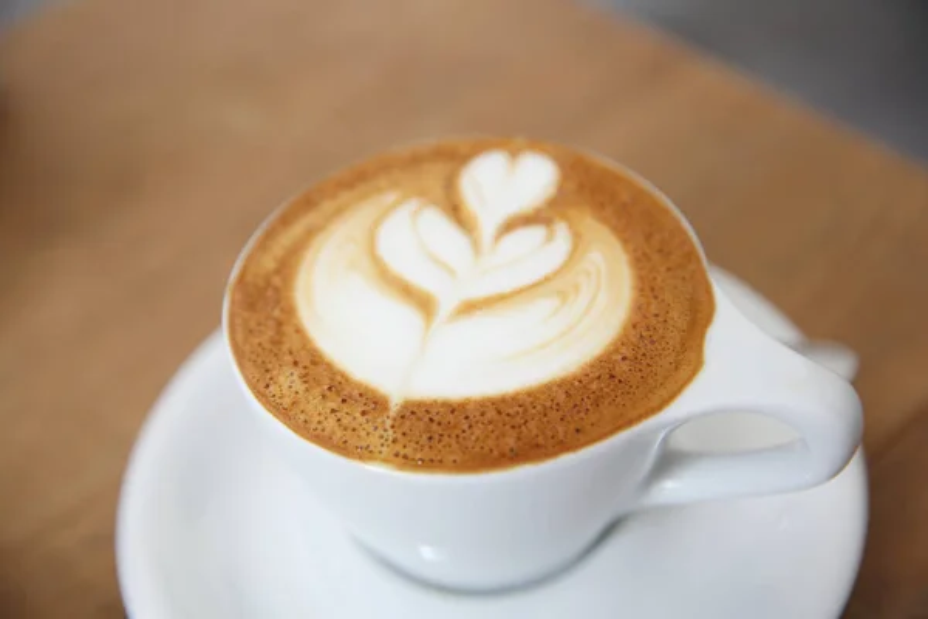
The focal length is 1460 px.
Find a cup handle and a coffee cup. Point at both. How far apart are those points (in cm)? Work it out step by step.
Cup handle: at (764, 393), depth: about 27.0 cm
Coffee cup: at (534, 412), depth: about 27.5 cm
Gap across the image: about 4.2 cm
Depth gap = 27.5 - 27.0 = 0.5 cm
Straight-line distance = sqrt(gap across the image^2 + depth gap^2) = sqrt(4.2^2 + 0.5^2) = 4.2 cm
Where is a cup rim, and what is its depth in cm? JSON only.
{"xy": [467, 474], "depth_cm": 26.5}
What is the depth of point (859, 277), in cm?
38.4
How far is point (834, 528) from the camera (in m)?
0.307
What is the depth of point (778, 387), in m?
0.270
